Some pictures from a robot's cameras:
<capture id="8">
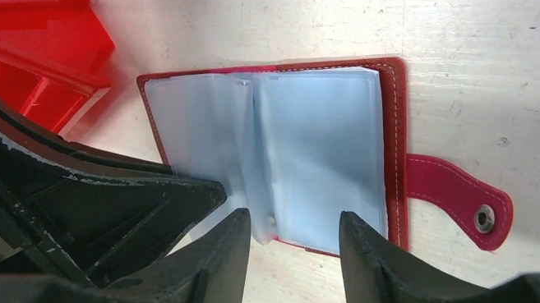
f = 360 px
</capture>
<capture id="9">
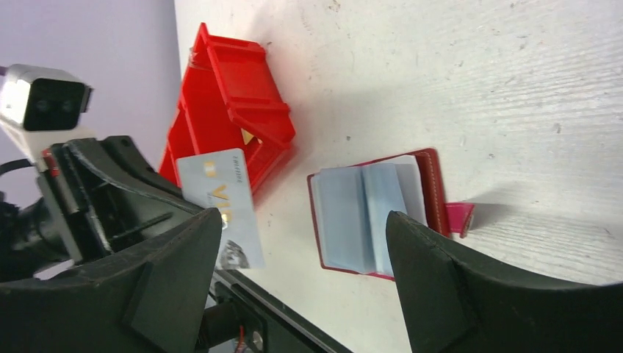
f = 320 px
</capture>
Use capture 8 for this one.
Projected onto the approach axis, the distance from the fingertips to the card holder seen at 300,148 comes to 40 mm.
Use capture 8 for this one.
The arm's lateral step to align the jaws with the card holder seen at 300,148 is 3 mm to the right.
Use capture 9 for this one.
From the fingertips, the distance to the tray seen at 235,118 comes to 205 mm.
